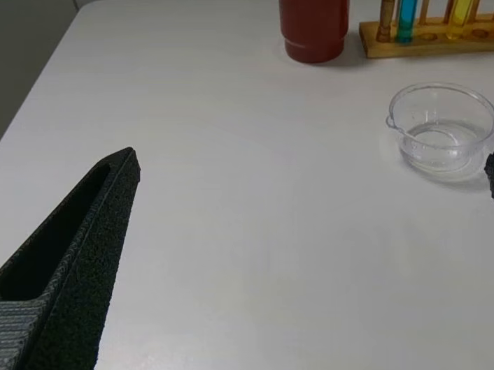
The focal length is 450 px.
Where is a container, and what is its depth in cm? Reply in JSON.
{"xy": [442, 116], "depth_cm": 43.4}
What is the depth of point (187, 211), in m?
0.37
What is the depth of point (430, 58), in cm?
50.4
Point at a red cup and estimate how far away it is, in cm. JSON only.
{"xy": [312, 6], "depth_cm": 46.5}
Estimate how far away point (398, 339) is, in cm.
28.4
